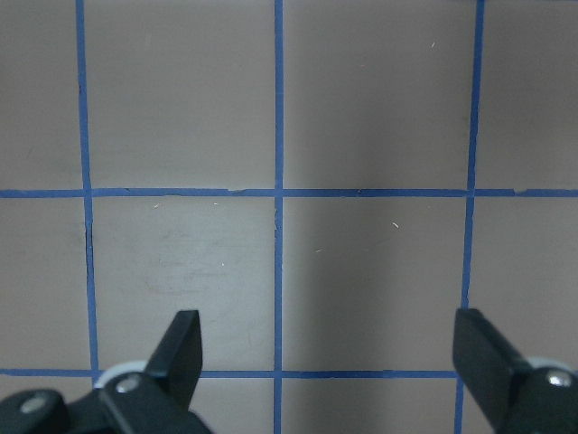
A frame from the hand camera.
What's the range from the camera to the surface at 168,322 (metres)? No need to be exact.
0.55 metres

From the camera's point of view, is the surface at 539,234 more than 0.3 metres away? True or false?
true

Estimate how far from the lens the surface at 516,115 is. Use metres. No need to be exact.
0.53 metres

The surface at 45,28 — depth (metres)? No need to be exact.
0.51 metres

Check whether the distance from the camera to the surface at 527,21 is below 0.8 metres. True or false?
true

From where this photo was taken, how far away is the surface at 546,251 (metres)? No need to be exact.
0.54 metres

